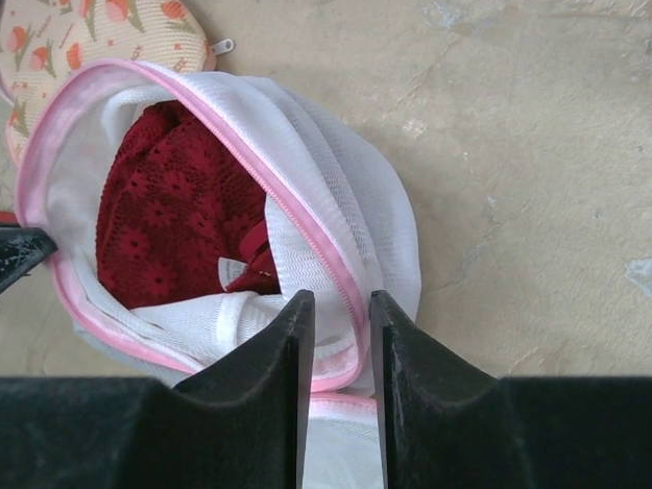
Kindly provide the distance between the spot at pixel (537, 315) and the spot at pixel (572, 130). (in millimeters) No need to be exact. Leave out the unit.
85

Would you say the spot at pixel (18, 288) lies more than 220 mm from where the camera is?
yes

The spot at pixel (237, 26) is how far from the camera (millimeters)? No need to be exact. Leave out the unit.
324

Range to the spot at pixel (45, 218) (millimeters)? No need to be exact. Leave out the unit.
223

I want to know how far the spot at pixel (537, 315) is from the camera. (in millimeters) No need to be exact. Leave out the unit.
198

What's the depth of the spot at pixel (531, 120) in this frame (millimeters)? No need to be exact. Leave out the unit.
210

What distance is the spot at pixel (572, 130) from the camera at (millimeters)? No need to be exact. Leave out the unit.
201

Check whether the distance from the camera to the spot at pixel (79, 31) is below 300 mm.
no

